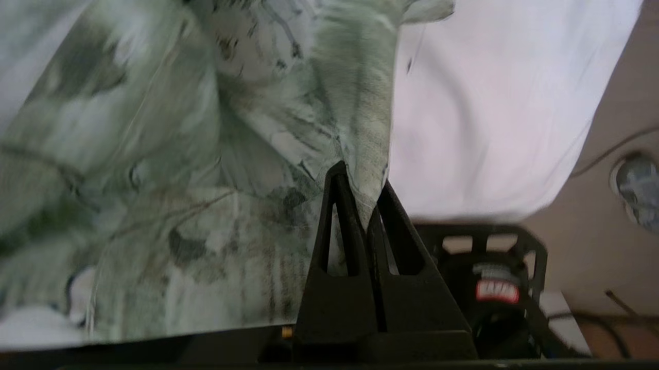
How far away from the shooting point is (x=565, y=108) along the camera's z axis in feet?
0.907

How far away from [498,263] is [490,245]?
0.025 m

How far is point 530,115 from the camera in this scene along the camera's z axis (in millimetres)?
280

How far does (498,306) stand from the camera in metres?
0.331

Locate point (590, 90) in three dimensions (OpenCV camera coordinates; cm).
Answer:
(21.2, -7.8, 26.7)

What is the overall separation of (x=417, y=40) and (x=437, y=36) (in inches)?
0.59

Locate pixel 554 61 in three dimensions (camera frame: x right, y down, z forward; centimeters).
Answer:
(17.4, -9.7, 25.6)

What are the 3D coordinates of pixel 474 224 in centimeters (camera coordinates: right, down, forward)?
(16.5, 4.4, 38.0)

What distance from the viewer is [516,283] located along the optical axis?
348mm

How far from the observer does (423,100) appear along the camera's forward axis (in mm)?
290

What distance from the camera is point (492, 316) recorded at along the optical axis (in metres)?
0.328

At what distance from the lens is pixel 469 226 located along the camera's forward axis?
38.5 centimetres

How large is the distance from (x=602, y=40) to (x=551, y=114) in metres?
0.061

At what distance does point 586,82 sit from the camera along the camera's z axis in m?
0.264

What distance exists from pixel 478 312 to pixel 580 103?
214 millimetres

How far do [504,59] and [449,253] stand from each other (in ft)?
0.734

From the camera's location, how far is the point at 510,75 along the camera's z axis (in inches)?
10.39
